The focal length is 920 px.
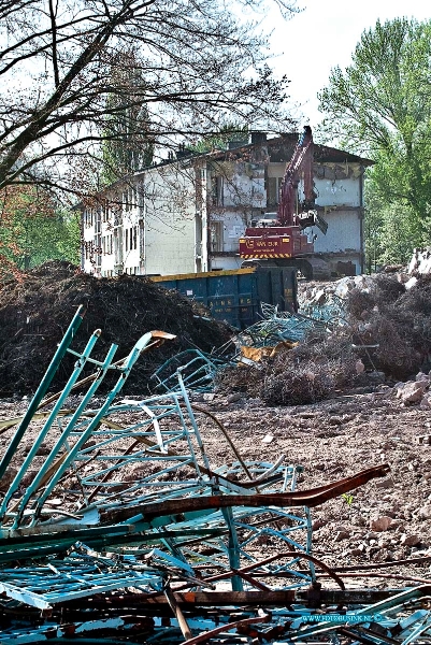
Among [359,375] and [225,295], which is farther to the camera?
[225,295]

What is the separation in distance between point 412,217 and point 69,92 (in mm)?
45517

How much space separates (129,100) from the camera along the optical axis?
1287 centimetres

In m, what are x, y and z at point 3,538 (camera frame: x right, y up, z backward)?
(-0.72, -0.73, -3.14)

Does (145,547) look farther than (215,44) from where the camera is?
No

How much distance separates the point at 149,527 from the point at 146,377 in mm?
11740

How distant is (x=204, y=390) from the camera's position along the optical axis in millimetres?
13977

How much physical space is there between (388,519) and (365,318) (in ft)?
31.7

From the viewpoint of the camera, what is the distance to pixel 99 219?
16.0 meters

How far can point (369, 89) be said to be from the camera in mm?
52781

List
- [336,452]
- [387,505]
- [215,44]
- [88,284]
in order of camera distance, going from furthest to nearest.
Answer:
1. [88,284]
2. [215,44]
3. [336,452]
4. [387,505]

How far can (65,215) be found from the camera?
1577 centimetres

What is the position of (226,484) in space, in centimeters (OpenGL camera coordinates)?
(4, -63, -360)

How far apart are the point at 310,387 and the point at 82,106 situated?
4.93 metres

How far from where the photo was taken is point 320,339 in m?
14.4

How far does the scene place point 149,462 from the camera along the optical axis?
832 cm

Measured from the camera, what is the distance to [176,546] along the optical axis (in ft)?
12.0

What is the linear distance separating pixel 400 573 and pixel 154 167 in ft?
33.6

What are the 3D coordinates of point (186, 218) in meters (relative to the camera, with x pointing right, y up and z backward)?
(-0.47, 1.68, -14.98)

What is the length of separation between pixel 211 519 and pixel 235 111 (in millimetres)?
9973

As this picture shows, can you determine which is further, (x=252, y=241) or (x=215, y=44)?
(x=252, y=241)

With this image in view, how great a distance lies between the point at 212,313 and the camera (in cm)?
1975

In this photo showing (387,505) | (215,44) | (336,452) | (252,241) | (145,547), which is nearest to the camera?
(145,547)
